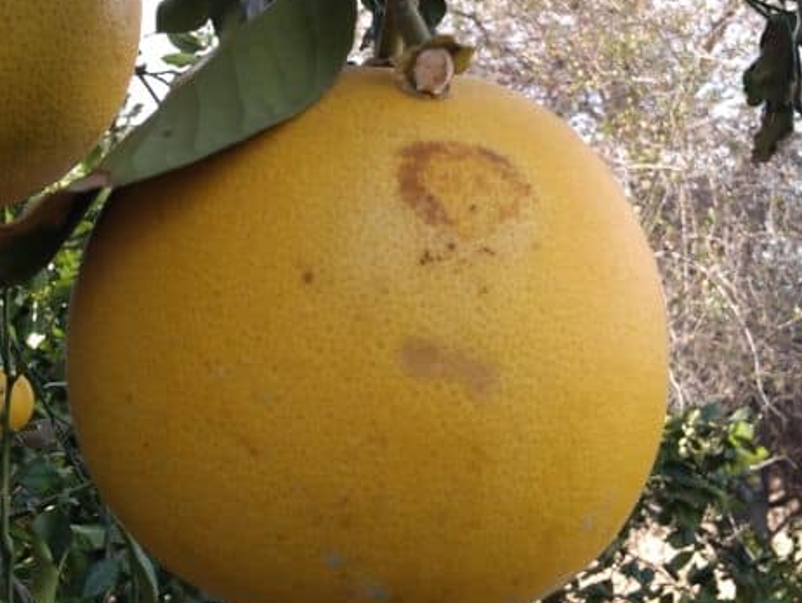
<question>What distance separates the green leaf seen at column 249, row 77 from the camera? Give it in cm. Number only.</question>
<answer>55.2</answer>
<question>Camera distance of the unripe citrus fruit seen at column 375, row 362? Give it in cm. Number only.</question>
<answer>52.2</answer>
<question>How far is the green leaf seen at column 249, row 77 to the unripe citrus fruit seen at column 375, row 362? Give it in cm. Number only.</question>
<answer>8.0</answer>
